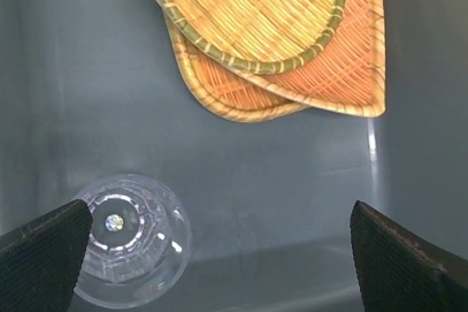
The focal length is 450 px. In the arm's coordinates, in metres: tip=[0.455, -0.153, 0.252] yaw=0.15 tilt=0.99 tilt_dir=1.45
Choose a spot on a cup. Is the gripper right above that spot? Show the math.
Cup: pixel (130, 241)
Where the gripper would land: (124, 193)
Offset right in the image ≈ 0.005 m
Offset up in the image ≈ -0.037 m
Image right, in the arm's axes = (cos(yaw), sin(yaw)) = (cos(0.15), sin(0.15)) = (0.989, 0.149)
Image up, in the arm's axes = (-sin(yaw), cos(yaw)) = (-0.149, 0.989)
Move = offset right × image right + offset up × image up = 0.005 × (0.989, 0.149) + (-0.037) × (-0.149, 0.989) = (0.010, -0.036) m
Goal = tip + move = (0.455, -0.153) + (0.010, -0.036) = (0.465, -0.189) m
Distance to move = √(0.010² + (-0.036)²) = 0.037 m
Lined up (within 0.02 m)? 0.037 ≥ 0.02, so no
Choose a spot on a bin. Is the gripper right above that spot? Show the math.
Bin: pixel (454, 108)
Where the gripper would land: (124, 193)
Offset right in the image ≈ 0.254 m
Offset up in the image ≈ 0.071 m
Image right, in the arm's axes = (cos(yaw), sin(yaw)) = (cos(0.15), sin(0.15)) = (0.989, 0.149)
Image up, in the arm's axes = (-sin(yaw), cos(yaw)) = (-0.149, 0.989)
Move = offset right × image right + offset up × image up = 0.254 × (0.989, 0.149) + 0.071 × (-0.149, 0.989) = (0.241, 0.108) m
Goal = tip + move = (0.455, -0.153) + (0.241, 0.108) = (0.696, -0.045) m
Distance to move = √(0.241² + 0.108²) = 0.264 m
Lined up (within 0.02 m)? 0.264 ≥ 0.02, so no
